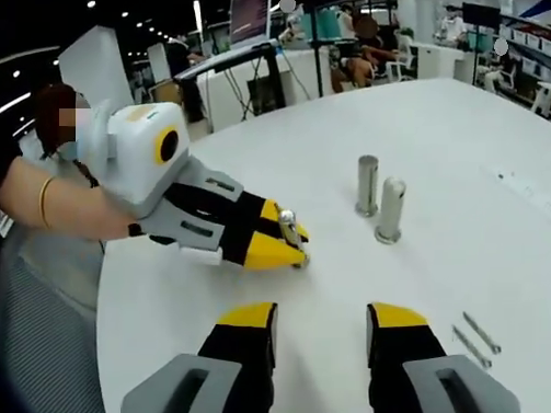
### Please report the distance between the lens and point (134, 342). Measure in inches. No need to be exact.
Approximately 7 in

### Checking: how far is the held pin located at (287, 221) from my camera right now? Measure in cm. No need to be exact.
Approximately 17 cm

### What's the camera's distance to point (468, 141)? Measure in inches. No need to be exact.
Approximately 12 in

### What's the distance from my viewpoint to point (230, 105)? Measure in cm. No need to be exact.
Approximately 187 cm

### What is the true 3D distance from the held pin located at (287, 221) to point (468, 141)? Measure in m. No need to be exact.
Approximately 0.38 m

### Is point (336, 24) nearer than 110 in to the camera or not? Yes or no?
Yes

